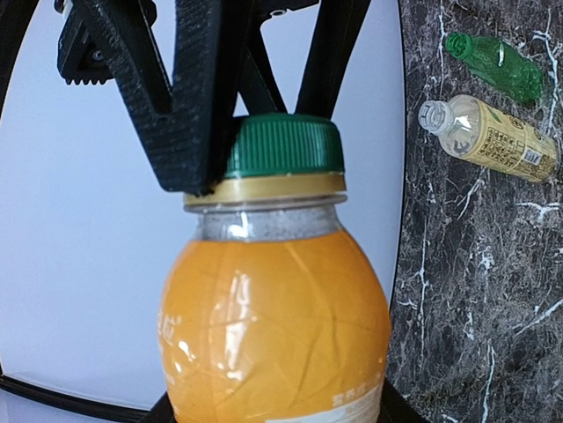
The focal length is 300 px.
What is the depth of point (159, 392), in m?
0.076
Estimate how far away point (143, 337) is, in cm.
54.9
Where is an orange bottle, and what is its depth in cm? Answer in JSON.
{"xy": [274, 325], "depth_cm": 4.9}
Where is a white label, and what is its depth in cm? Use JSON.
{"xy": [362, 410], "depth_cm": 5.4}
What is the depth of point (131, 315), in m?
0.544
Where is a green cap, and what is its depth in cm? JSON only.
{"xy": [276, 143], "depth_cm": 5.4}
